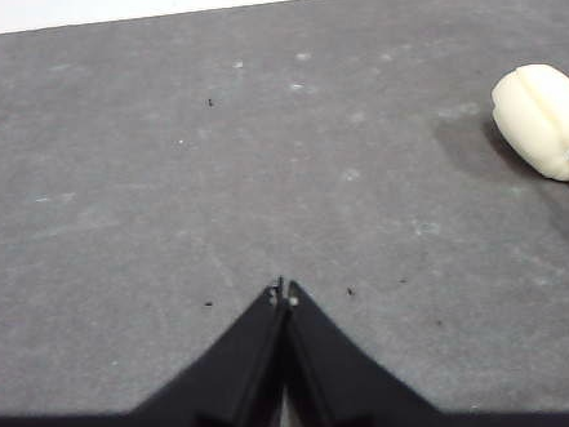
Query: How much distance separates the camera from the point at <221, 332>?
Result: About 28.6 centimeters
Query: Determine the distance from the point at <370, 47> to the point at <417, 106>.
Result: About 13.8 centimeters
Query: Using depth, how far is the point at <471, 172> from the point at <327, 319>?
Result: About 29.5 centimeters
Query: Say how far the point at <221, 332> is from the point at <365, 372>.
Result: About 20.3 centimeters
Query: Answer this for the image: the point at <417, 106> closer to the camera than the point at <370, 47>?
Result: Yes
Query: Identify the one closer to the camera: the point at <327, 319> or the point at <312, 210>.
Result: The point at <327, 319>
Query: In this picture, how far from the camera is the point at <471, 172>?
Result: About 37.8 centimeters
